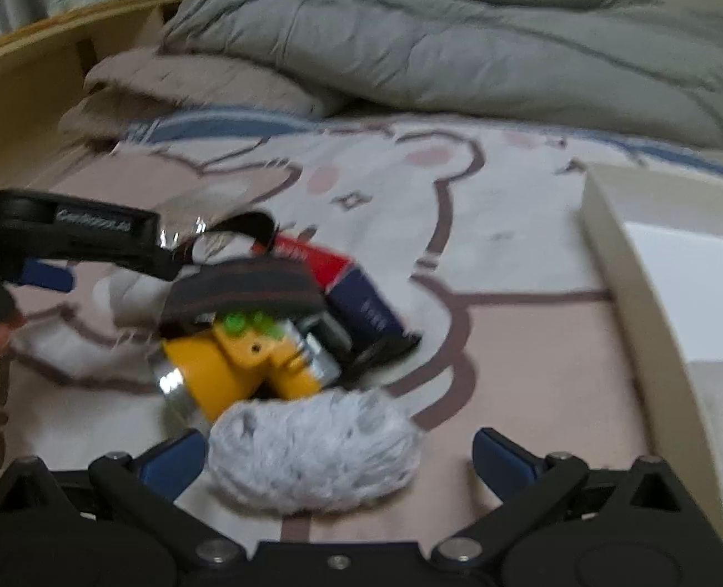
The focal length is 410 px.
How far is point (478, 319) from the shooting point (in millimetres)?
229

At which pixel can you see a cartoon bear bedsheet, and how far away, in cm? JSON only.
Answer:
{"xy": [528, 333], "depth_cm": 21.5}

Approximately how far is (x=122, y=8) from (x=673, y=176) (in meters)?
1.017

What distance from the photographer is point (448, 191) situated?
0.348 meters

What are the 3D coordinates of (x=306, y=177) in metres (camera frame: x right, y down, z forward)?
(-0.054, -0.119, 0.407)

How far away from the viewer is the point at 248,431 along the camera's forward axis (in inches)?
5.89

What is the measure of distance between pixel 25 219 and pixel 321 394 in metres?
0.149

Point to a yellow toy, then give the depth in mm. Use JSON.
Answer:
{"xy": [234, 367], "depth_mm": 165}

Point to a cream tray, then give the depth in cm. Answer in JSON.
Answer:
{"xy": [633, 300], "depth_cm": 19.1}

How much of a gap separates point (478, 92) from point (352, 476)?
1.898 feet

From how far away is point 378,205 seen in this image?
348 millimetres

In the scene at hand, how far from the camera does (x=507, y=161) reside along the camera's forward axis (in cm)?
37.1

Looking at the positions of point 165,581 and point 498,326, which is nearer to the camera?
point 165,581

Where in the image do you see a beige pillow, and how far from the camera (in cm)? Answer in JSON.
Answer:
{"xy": [200, 84], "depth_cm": 54.2}

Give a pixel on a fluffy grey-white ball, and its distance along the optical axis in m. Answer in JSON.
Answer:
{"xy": [314, 453], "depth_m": 0.140}

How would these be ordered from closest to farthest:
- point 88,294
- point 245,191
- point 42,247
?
point 42,247 → point 88,294 → point 245,191

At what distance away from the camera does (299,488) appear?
0.138 meters

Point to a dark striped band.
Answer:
[245,286]

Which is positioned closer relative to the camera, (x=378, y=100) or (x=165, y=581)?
(x=165, y=581)

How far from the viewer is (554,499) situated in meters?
0.068

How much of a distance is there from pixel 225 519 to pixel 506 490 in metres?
0.118

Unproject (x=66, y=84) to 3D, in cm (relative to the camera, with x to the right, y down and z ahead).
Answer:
(-75.6, -57.3, 77.6)

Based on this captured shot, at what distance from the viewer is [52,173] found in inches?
22.47
